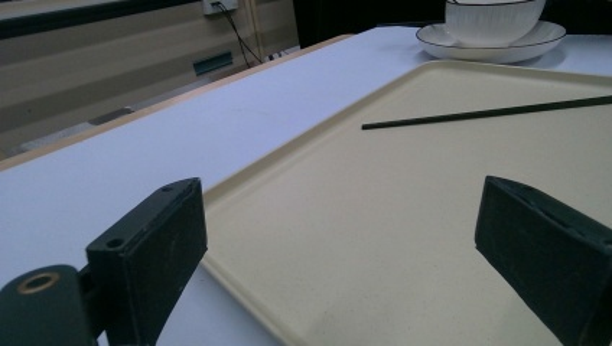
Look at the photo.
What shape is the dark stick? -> It is long, thin and straight.
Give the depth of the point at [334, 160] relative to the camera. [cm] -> 25.6 cm.
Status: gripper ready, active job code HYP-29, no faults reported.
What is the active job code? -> The active job code is HYP-29.
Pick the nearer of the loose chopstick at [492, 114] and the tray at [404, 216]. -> The tray.
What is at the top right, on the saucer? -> It is a white bowl with a dark rim.
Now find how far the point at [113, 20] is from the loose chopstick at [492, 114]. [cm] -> 130.5 cm.
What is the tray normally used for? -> Carrying or holding items
